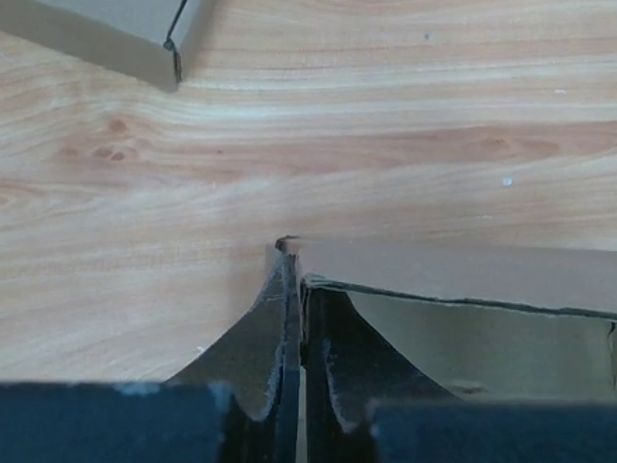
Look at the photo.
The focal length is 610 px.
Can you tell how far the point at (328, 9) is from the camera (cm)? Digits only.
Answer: 23.2
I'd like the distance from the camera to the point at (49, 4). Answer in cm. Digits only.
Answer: 19.2
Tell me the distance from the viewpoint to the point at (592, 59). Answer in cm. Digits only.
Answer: 24.1
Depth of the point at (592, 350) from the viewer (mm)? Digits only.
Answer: 220
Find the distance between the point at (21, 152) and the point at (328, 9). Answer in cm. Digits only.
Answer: 12.5
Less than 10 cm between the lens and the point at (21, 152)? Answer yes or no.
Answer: No.
